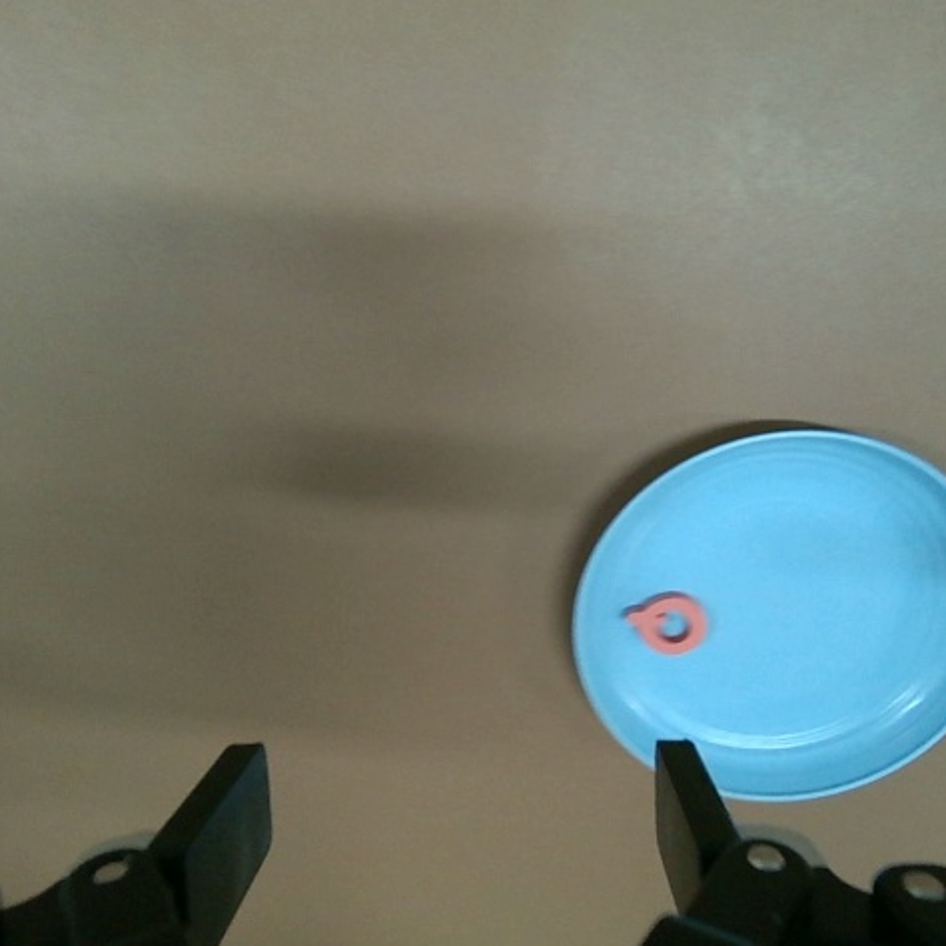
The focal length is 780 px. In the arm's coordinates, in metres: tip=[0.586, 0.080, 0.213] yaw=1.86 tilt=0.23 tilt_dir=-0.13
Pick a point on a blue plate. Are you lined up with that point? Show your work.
Blue plate: at (791, 607)
Going straight down, the gripper lands at: (527, 460)
Error right in the image ~ 0.129 m
Error up in the image ~ -0.074 m
Image right, in the arm's axes = (cos(yaw), sin(yaw)) = (cos(1.86), sin(1.86)) = (-0.285, 0.958)
Image up, in the arm's axes = (-sin(yaw), cos(yaw)) = (-0.958, -0.285)
Move = error right * image right + error up * image up = 0.129 * (-0.285, 0.958) + (-0.074) * (-0.958, -0.285) = (0.034, 0.145) m
Target = tip + move = (0.586, 0.080) + (0.034, 0.145) = (0.620, 0.225) m
Distance to move = sqrt(0.034**2 + 0.145**2) = 0.149 m
Lined up (within 0.02 m)? 0.149 >= 0.02, so no
